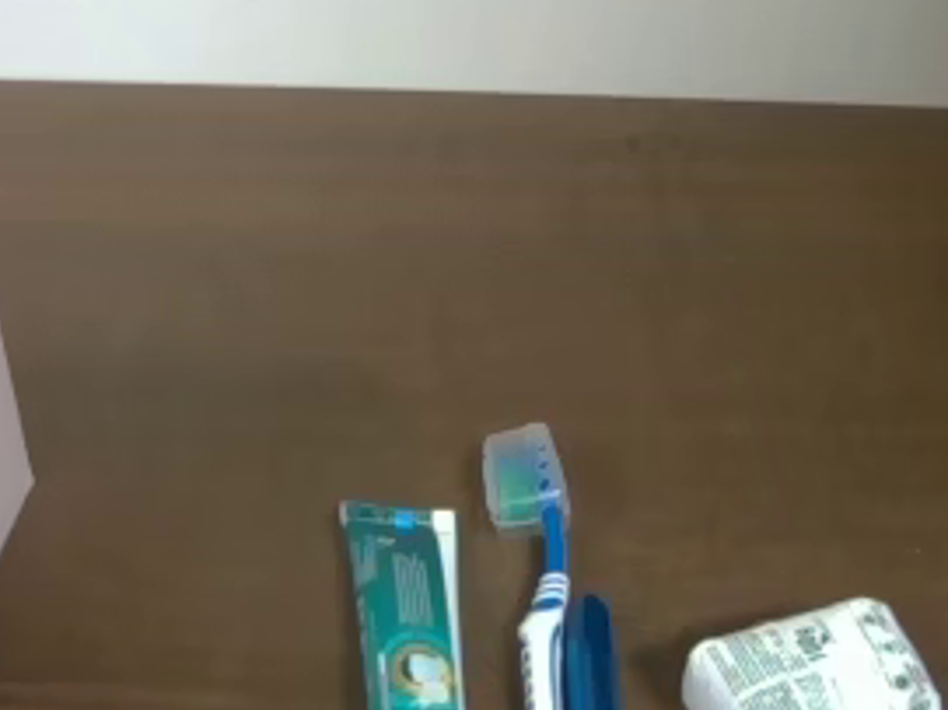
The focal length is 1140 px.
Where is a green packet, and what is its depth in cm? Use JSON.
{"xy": [397, 540], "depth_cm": 31.8}
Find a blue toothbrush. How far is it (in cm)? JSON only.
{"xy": [526, 498], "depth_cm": 33.5}
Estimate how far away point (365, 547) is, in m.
0.314
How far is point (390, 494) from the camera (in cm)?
35.1
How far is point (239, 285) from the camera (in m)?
0.449
